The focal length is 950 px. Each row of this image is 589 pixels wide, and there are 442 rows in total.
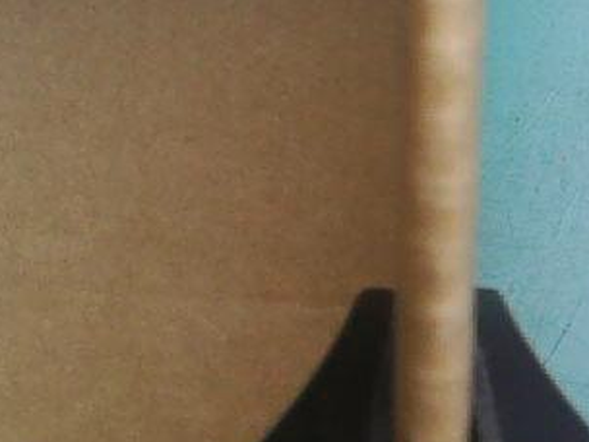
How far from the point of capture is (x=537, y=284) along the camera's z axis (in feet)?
1.44

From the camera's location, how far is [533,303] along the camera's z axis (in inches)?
17.20

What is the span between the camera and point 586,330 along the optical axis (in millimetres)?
427

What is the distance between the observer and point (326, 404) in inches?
3.65

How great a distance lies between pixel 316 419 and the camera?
0.09 meters
